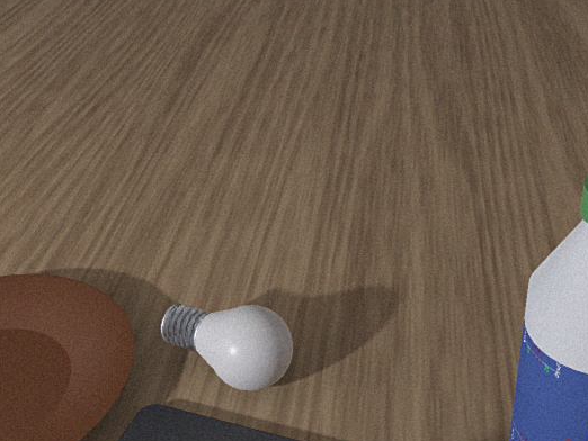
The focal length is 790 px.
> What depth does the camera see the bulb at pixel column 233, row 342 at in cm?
Around 44.5 cm
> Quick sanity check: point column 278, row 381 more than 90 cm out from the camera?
No
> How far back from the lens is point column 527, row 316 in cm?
Around 34.5 cm
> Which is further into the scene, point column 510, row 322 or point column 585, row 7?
Point column 585, row 7
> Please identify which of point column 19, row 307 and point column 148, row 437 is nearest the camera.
Point column 148, row 437
